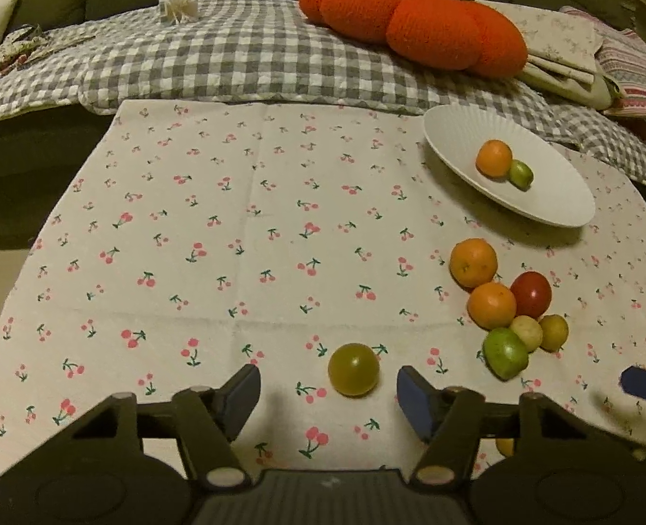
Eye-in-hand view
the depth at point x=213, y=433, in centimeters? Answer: around 7.4 centimeters
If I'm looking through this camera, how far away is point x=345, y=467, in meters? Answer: around 0.165 meters
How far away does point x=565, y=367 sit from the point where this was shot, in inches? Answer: around 8.5 inches
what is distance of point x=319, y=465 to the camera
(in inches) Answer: around 6.4 inches
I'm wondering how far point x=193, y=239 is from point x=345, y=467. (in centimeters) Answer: around 18.5 centimeters
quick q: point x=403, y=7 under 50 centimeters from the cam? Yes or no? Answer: yes
